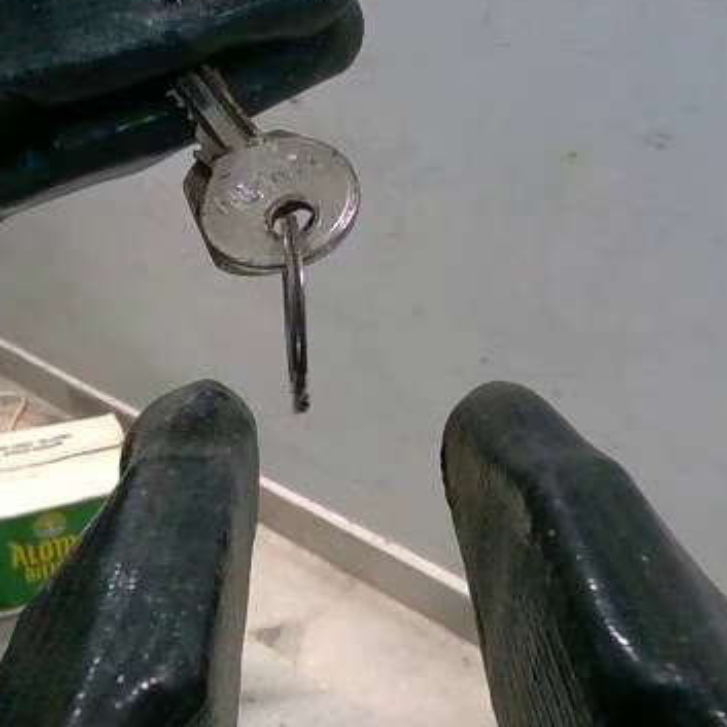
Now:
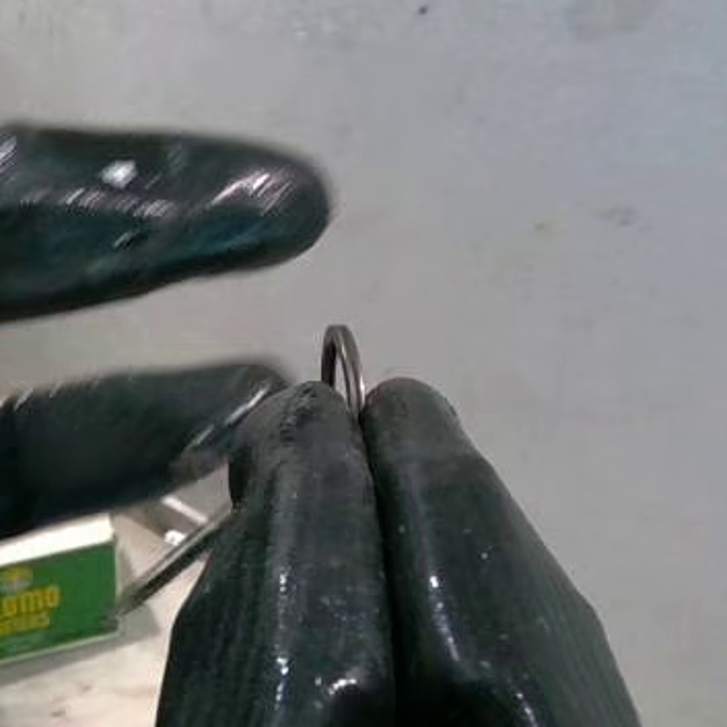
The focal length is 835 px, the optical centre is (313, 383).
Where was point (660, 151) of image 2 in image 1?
[696, 69]
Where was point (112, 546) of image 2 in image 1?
hidden
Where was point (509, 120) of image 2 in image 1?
[538, 43]
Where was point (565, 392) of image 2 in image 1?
[596, 323]
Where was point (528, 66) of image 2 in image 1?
out of view
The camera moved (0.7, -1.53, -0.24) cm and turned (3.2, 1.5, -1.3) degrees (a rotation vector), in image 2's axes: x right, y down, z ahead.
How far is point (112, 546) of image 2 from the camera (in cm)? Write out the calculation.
In image 1: hidden, so can't triangulate
Depth by eye: about 106.9 cm
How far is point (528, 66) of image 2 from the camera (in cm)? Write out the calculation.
In image 1: out of view, so can't triangulate
Depth by eye: about 73.1 cm
